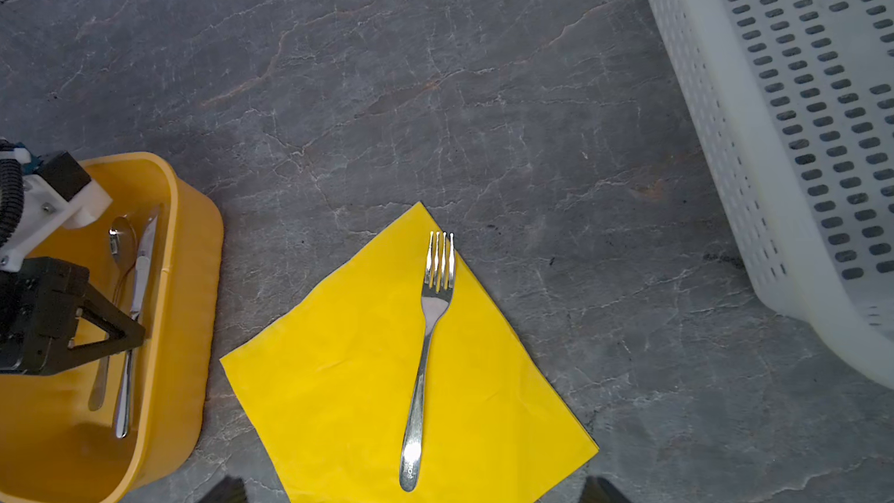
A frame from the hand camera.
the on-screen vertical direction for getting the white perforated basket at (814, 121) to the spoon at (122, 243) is down
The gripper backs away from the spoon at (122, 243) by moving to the right.
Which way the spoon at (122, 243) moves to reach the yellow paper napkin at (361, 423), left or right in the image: right.
